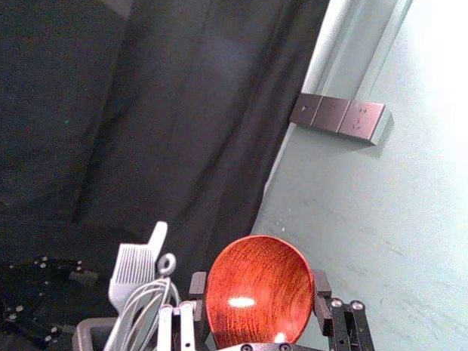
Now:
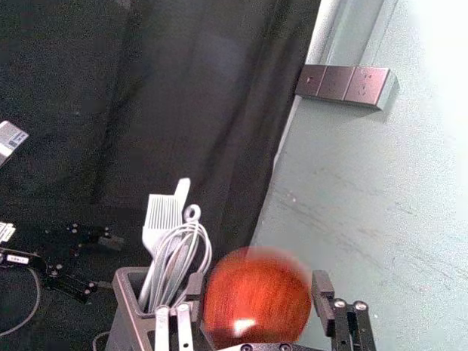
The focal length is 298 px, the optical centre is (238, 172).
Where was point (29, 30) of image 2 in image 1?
[20, 43]
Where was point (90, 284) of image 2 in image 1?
[53, 329]
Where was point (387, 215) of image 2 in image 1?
[376, 254]
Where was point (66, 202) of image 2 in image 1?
[46, 219]
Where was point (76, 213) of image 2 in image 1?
[54, 232]
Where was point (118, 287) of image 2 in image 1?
[78, 346]
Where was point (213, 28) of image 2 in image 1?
[210, 51]
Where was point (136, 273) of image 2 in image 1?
[100, 327]
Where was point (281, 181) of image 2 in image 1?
[271, 208]
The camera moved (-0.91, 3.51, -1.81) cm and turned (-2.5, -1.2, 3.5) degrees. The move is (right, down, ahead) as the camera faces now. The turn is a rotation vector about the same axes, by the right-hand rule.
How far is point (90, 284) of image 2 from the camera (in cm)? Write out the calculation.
Match in image 1: (53, 329)
Lens distortion: small
With the camera's turn undone = (53, 329) rotated by (2.5, 1.2, -3.5) degrees = (75, 321)
Shift in y = 321 - 284 = 37 px
Pixels from centre = 321 - 172 = 149 px
Depth = (focal length * move down - pixels from centre * move ahead) / shift = (298 * 3.51 - 149 * (-1.81)) / 37 = (1045.98 - (-269.69)) / 37 = 1315.67 / 37 = 35.6 cm
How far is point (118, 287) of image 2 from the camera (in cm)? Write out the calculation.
Match in image 1: (78, 346)
Lens distortion: small
With the camera's turn undone = (78, 346) rotated by (2.5, 1.2, -3.5) degrees = (100, 336)
Shift in y = 336 - 287 = 49 px
Pixels from centre = 336 - 172 = 164 px
Depth = (focal length * move down - pixels from centre * move ahead) / shift = (298 * 3.51 - 164 * (-1.81)) / 49 = (1045.98 - (-296.84)) / 49 = 1342.82 / 49 = 27.4 cm
